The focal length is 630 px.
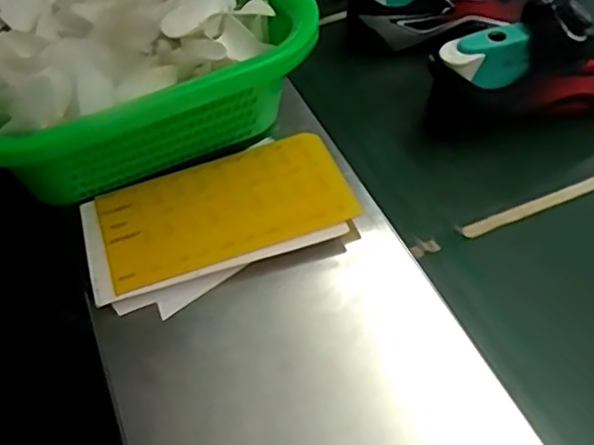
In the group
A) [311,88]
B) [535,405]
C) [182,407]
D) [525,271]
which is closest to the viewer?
[182,407]

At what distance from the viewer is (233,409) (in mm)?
419

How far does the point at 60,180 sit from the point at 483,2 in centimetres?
44.3

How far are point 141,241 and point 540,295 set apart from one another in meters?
0.306

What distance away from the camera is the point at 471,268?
1.703 feet

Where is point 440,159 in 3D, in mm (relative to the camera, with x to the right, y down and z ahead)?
(127, -58, 583)

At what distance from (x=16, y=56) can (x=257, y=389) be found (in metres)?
0.312

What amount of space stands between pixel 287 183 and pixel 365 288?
103 mm

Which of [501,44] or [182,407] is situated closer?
[182,407]

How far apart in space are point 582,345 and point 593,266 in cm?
6.6

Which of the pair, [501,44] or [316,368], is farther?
[501,44]

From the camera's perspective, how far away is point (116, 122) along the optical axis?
42.2cm

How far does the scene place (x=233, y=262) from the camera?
0.469 m

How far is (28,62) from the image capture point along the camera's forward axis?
0.465m

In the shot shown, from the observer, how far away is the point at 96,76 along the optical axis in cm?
46.5

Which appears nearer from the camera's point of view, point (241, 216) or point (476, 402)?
point (476, 402)

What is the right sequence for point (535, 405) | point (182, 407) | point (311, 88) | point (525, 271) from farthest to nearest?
point (311, 88)
point (525, 271)
point (535, 405)
point (182, 407)

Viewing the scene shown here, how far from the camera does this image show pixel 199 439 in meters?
0.406

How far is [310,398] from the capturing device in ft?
1.392

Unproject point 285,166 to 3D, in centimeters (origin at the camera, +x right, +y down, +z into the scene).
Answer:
(-1.0, -4.6, 51.3)

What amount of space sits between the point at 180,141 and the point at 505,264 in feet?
0.894

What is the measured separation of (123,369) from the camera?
427mm

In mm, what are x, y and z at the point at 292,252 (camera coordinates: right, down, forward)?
(-5, 22, 477)
